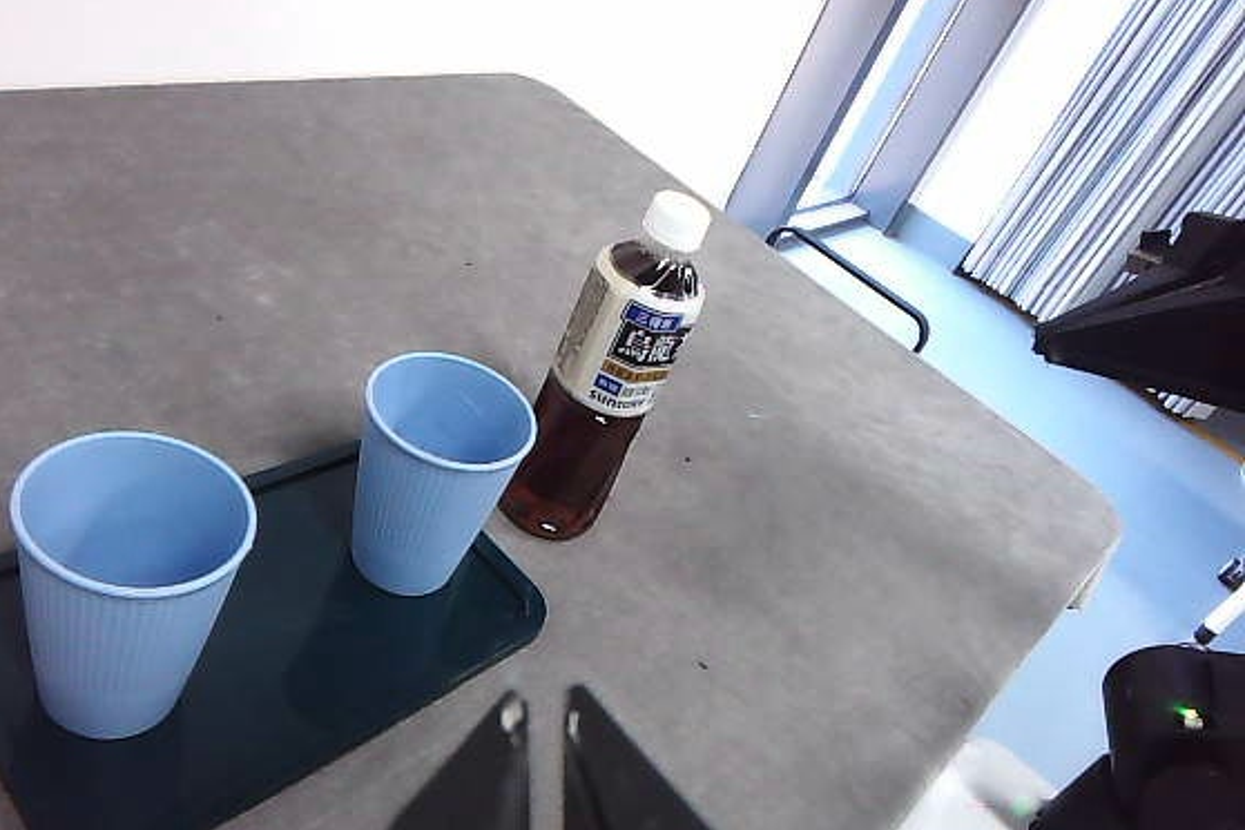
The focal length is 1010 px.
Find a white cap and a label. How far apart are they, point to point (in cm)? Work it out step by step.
White cap: pixel (677, 219), depth: about 49.2 cm
Label: pixel (623, 340), depth: about 51.5 cm
Offset across the image: about 6.0 cm
Depth offset = 51.5 - 49.2 = 2.3 cm
Total distance = sqrt(offset across the image^2 + depth offset^2) = sqrt(6.0^2 + 2.3^2) = 6.4 cm
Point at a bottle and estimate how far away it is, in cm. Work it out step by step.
Pixel: (643, 295)
Edges: (560, 340), (656, 387)
Apparent size = sqrt((656 - 560)^2 + (387 - 340)^2) = 107 px
Real size: about 5.8 cm
Distance = focal length * real size / apparent size = 1010 * 5.8 / 107 = 54.7 cm
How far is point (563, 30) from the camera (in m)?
1.22
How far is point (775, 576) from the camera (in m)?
0.66
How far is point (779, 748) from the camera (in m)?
0.56
